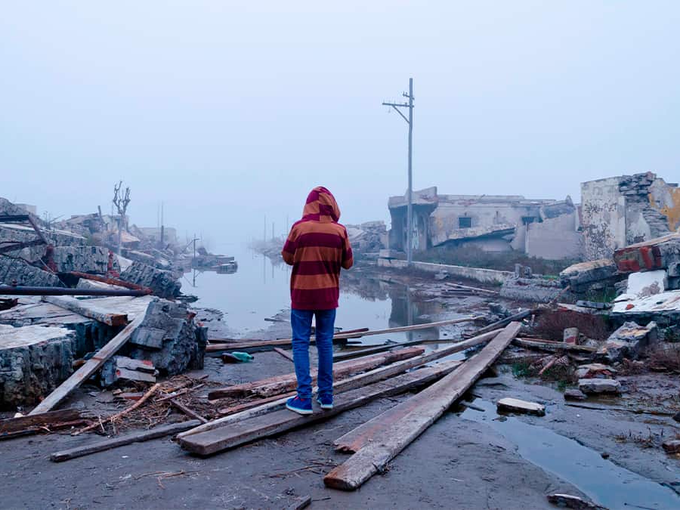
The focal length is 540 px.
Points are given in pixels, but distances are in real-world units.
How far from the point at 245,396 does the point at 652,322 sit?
5.72 meters

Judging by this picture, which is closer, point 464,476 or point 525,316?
point 464,476

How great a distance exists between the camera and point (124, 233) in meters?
36.0

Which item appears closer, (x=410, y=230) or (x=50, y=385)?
(x=50, y=385)

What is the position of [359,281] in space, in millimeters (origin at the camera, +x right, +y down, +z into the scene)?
(834, 1166, 23709)

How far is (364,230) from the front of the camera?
46.7 m

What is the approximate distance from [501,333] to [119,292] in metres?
5.52

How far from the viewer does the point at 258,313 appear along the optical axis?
43.5ft

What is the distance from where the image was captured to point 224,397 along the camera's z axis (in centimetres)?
449

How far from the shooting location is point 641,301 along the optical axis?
827 cm

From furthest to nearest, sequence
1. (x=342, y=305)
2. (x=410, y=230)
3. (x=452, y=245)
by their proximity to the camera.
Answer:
1. (x=452, y=245)
2. (x=410, y=230)
3. (x=342, y=305)

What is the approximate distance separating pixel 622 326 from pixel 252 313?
838 cm

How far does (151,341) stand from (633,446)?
166 inches

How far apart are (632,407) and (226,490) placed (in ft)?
12.7

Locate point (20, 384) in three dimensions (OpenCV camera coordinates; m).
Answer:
(-2.47, 1.00, 4.04)

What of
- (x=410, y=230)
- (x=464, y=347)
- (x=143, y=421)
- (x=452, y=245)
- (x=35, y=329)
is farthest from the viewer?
(x=452, y=245)

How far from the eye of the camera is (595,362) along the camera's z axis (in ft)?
21.5

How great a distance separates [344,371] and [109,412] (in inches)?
91.4

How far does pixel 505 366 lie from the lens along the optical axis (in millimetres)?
6779

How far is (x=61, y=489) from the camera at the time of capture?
2.64m

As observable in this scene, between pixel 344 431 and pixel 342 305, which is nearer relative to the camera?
pixel 344 431

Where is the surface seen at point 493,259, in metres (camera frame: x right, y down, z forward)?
(6.77, 0.20, 23.98)

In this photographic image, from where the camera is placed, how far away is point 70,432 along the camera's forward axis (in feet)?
11.6
